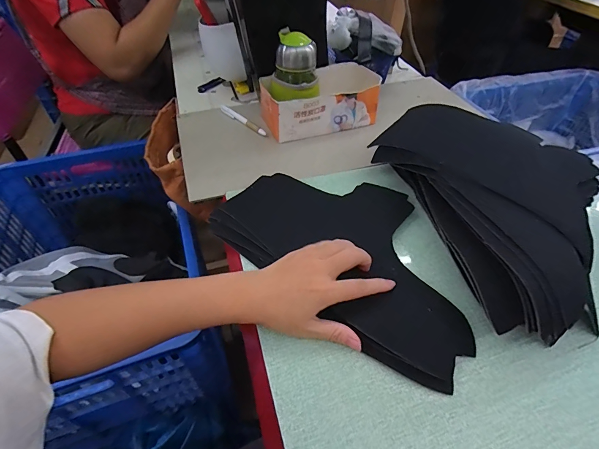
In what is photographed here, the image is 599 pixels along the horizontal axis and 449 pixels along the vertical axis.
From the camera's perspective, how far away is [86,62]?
0.765 m

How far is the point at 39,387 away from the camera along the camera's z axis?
0.252 meters

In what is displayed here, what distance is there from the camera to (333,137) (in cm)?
59.0

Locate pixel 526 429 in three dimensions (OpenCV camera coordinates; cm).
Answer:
(19.1, 17.3, 28.4)

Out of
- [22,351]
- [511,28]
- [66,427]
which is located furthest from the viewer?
[511,28]

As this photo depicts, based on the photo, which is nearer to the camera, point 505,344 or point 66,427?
point 505,344

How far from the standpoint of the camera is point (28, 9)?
2.242 ft

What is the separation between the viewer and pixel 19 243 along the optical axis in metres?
0.776

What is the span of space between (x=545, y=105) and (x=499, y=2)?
39.5 cm

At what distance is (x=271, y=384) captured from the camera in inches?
11.95

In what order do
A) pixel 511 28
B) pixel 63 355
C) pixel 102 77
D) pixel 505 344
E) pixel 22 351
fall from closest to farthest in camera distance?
pixel 22 351, pixel 63 355, pixel 505 344, pixel 102 77, pixel 511 28

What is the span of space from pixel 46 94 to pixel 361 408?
147.9cm

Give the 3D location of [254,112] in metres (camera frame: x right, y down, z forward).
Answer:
(-0.085, -0.213, 0.637)

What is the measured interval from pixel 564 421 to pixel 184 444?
1.605ft

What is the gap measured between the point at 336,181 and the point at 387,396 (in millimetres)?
287

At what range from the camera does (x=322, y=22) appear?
0.541 metres

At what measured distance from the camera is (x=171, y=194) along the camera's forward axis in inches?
24.47

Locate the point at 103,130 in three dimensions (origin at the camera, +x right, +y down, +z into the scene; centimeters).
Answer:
(-51.2, -24.5, 87.8)

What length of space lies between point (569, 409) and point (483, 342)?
0.081 m

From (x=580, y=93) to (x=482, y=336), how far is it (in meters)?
1.271

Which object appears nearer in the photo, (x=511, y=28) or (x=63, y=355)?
(x=63, y=355)

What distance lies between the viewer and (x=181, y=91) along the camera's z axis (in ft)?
2.272
